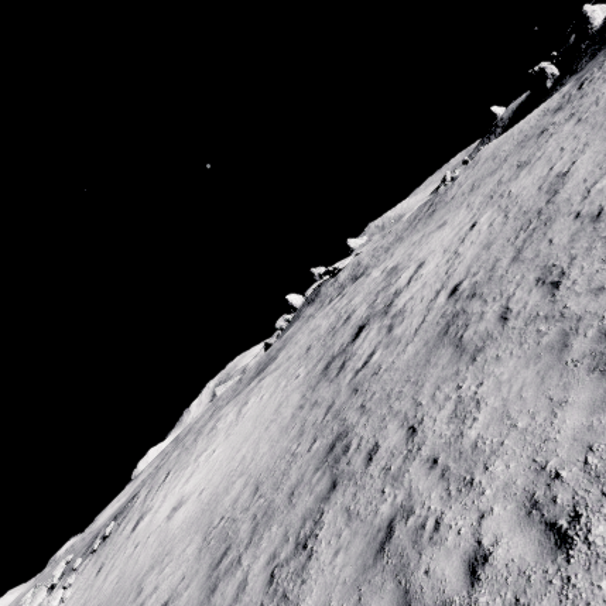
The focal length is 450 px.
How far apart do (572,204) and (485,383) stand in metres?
6.28

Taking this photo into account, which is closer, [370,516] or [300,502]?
[370,516]

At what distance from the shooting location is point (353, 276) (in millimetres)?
40182

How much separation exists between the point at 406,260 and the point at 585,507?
19.8 metres

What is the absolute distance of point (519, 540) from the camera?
5.41 meters

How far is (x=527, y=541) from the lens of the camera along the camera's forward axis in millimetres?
5317

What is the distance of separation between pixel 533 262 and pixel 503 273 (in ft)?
2.90

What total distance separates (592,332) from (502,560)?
13.1ft

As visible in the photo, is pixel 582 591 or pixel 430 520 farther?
pixel 430 520

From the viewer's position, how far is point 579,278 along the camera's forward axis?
913 cm

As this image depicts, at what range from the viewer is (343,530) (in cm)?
816

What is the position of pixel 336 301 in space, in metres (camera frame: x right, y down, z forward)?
(2.22, 0.06, 31.77)

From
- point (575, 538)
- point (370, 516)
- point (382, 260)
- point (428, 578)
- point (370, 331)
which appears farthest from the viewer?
point (382, 260)

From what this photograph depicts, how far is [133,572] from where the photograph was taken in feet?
46.8

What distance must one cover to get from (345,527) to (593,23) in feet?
231

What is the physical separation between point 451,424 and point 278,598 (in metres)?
4.56

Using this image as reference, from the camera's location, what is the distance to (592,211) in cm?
1106

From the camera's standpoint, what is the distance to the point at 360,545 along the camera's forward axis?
745 centimetres

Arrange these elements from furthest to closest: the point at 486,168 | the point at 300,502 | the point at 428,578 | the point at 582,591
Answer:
1. the point at 486,168
2. the point at 300,502
3. the point at 428,578
4. the point at 582,591

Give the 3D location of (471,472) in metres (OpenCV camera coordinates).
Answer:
(2.55, 2.63, 6.97)

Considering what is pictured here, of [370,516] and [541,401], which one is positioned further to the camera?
[370,516]

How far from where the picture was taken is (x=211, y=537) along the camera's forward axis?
1248 cm

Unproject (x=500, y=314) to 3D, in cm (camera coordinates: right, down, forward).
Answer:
(430, 31, 1041)
